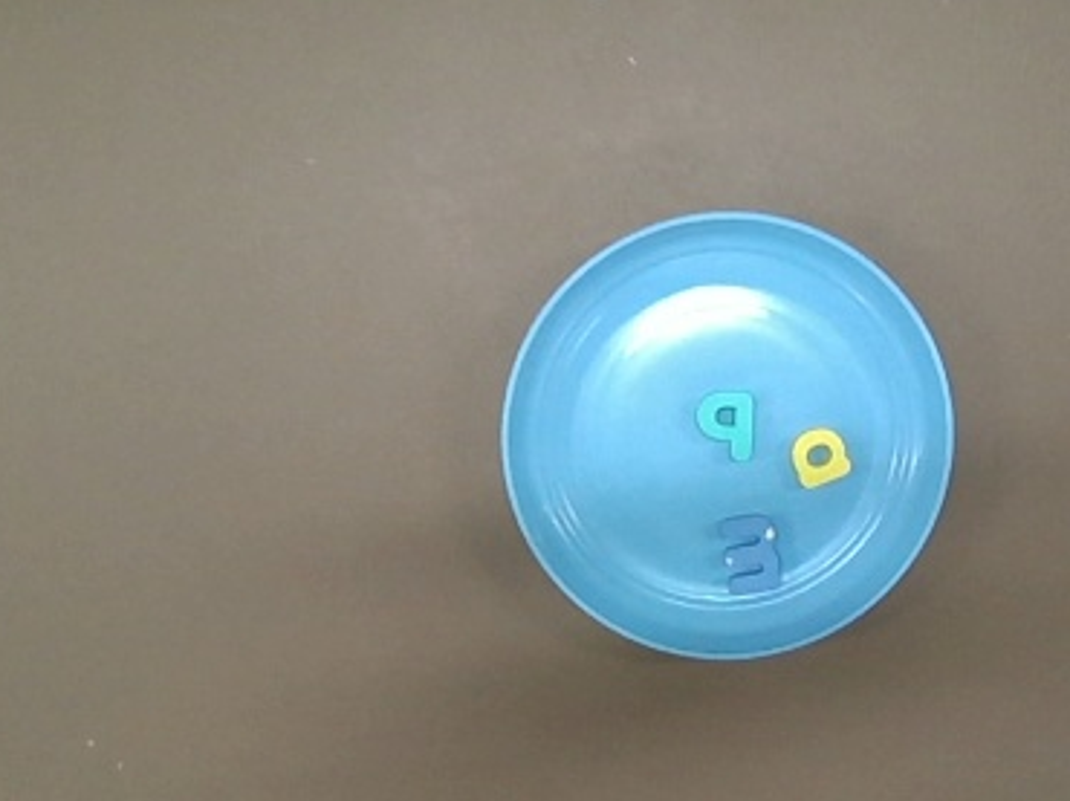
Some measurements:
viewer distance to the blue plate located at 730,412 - 20 inches
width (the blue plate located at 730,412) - 8 inches
